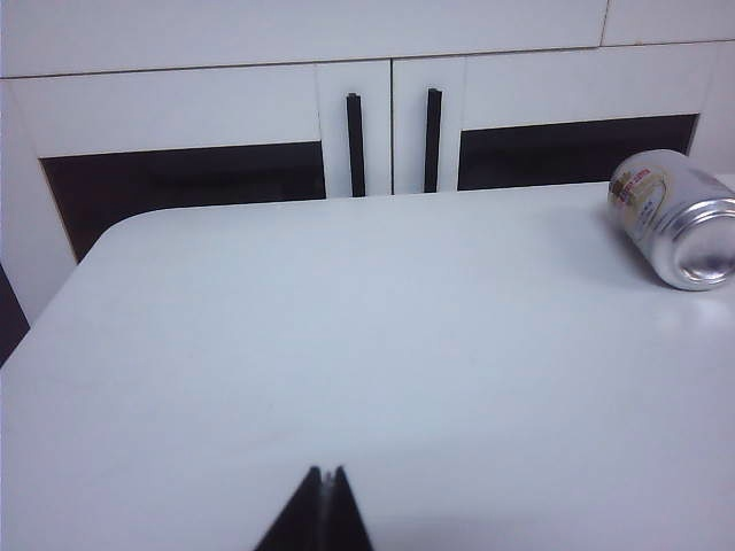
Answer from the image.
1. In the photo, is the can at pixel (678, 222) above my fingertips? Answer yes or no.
Yes
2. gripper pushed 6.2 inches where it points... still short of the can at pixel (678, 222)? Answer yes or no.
Yes
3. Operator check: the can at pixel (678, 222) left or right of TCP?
Right
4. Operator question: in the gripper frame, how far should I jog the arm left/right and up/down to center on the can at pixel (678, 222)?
7.6 inches right, 1.9 inches down
